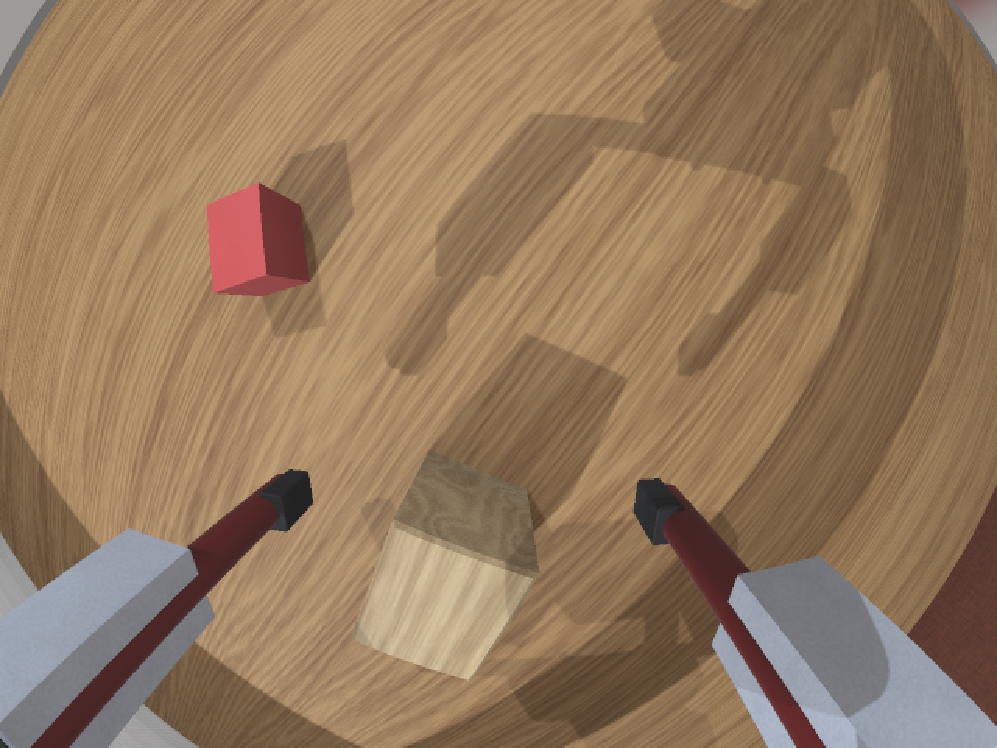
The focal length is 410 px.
finger alignment to pixel x=556, y=147 = 0.033 metres to the right, 0.125 metres up
the block at x=256, y=242 distance from fingertips = 0.113 metres
remaining end effector advance to pixel x=556, y=147 = 0.053 metres
tool-frame move to the block at x=450, y=569 = 0.004 metres to the left, 0.015 metres down, 0.016 metres back
